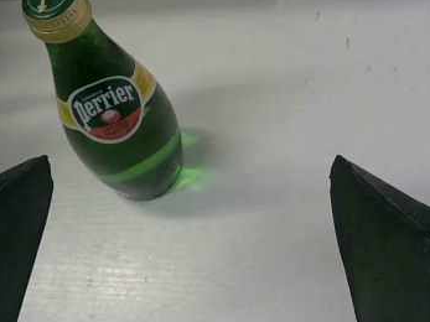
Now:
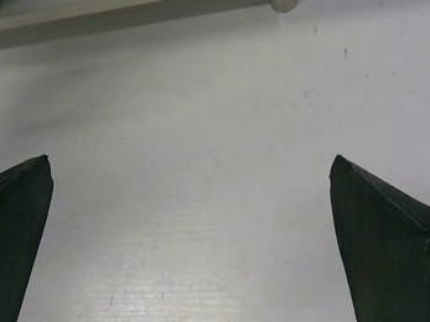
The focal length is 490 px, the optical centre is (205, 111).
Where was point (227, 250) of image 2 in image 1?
[216, 237]
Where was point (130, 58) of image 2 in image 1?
[119, 26]
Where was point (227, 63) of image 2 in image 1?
[223, 41]
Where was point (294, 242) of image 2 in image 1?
[286, 233]
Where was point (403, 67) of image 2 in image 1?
[404, 63]
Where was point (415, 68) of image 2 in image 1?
[417, 65]
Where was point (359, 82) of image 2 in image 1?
[360, 74]
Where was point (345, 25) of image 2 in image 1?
[348, 14]
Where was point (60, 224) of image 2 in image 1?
hidden
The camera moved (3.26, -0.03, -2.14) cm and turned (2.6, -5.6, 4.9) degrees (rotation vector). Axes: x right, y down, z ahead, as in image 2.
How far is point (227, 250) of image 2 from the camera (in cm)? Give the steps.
In image 1: (216, 237)
Lens distortion: small
Corrected for the turn = (216, 237) rotated by (-2.6, 5.6, -4.9) degrees = (277, 259)
Parallax in x = 277 - 227 = 50 px
Pixels from centre = 277 - 205 = 72 px
Depth = (focal length * move right - pixels from centre * move ahead) / parallax = (490 * 3.26 - 72 * (-2.14)) / 50 = (1597.4 - (-154.08)) / 50 = 1751.48 / 50 = 35.0 cm
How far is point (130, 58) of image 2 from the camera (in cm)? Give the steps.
In image 1: (119, 26)
Lens distortion: small
Corrected for the turn = (119, 26) rotated by (-2.6, 5.6, -4.9) degrees = (162, 55)
Parallax in x = 162 - 130 = 32 px
Pixels from centre = 162 - 205 = -43 px
Depth = (focal length * move right - pixels from centre * move ahead) / parallax = (490 * 3.26 - (-43) * (-2.14)) / 32 = (1597.4 - 92.02) / 32 = 1505.38 / 32 = 47.0 cm
